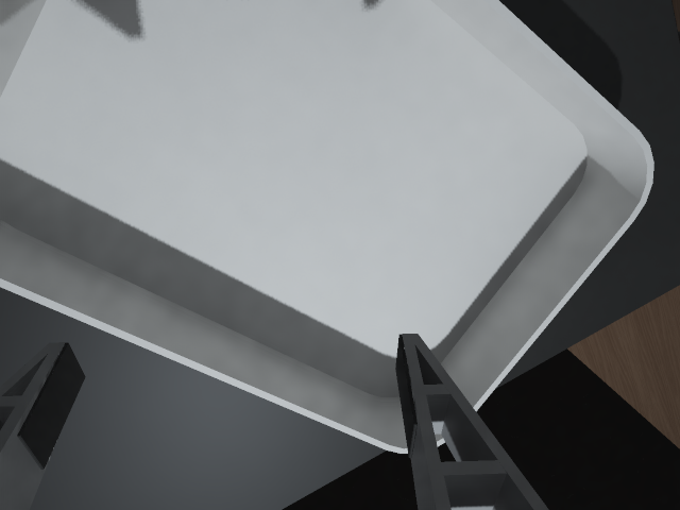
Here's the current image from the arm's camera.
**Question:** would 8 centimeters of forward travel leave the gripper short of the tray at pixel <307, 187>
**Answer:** yes

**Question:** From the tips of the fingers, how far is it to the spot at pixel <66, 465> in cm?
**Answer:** Around 21.0 centimeters, I'd say.

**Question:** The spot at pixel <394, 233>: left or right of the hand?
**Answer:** Right, that's it.

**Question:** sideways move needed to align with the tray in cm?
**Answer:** My estimate is 1.5 centimeters right.

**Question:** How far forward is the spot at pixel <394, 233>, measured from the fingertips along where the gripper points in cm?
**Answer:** About 12.0 centimeters.

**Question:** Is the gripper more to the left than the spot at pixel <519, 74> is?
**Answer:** yes

